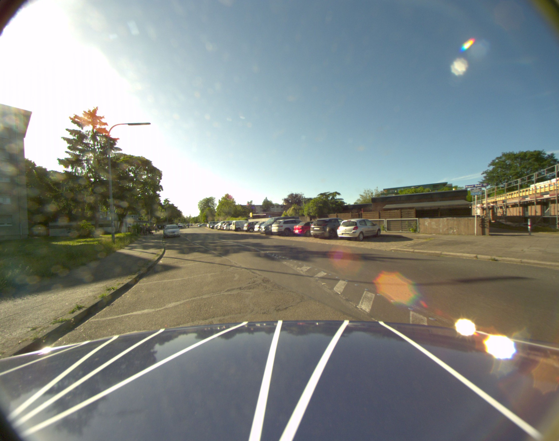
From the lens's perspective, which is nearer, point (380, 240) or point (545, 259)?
point (545, 259)

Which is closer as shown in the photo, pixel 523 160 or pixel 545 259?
pixel 545 259

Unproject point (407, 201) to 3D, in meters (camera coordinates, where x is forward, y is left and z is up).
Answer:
(19.44, -12.54, 2.14)

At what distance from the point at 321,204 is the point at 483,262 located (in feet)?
61.4

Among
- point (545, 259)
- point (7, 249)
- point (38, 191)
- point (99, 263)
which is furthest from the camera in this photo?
point (38, 191)

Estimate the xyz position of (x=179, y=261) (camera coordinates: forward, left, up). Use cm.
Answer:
(872, 449, -174)

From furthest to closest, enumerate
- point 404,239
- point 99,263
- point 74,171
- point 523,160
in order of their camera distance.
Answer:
point 523,160 > point 74,171 > point 404,239 > point 99,263

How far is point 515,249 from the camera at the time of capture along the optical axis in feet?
26.6

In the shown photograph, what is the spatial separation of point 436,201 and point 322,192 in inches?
653

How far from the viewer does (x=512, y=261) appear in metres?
6.45

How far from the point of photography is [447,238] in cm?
1224

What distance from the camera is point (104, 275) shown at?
660 centimetres

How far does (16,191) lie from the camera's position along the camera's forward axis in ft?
79.6

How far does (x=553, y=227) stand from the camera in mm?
15007

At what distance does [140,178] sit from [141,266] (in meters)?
28.4

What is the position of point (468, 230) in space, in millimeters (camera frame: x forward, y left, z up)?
(12718, -12167, -482)

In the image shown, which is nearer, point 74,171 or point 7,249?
point 7,249

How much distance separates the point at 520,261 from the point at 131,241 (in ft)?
76.1

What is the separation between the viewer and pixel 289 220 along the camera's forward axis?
65.4 ft

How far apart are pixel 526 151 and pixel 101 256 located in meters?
86.6

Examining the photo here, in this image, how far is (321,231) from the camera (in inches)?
597

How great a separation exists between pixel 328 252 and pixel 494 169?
7423cm

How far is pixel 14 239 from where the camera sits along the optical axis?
24143 mm
